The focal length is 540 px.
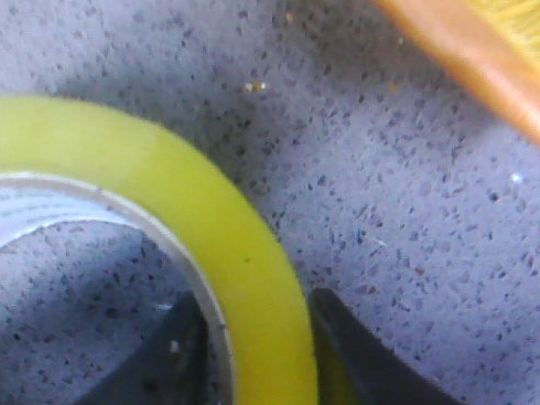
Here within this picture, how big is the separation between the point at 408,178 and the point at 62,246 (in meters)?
0.097

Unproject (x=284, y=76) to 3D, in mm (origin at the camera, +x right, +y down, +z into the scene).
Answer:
(4, -36, 154)

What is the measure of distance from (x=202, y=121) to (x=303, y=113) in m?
0.029

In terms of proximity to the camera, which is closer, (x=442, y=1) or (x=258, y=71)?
(x=442, y=1)

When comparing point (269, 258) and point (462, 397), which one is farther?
point (462, 397)

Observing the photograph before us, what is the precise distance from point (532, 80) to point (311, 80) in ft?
0.237

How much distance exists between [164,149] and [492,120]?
0.103 meters

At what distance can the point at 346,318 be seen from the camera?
99 mm

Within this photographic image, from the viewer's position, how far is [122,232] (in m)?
0.146

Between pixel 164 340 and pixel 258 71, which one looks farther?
pixel 258 71

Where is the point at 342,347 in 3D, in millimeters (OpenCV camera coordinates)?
(12, 23, 89)

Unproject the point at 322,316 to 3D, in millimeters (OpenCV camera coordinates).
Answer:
(10, 21, 101)

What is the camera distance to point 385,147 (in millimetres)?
154

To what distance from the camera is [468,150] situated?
0.156m

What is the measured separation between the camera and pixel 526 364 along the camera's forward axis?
14.9 centimetres

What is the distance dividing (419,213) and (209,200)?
76 mm

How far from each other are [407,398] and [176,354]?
34 mm

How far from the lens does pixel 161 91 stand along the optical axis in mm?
152

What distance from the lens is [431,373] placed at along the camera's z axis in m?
0.147

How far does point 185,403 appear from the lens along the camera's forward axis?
83 mm

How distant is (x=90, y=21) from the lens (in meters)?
0.153
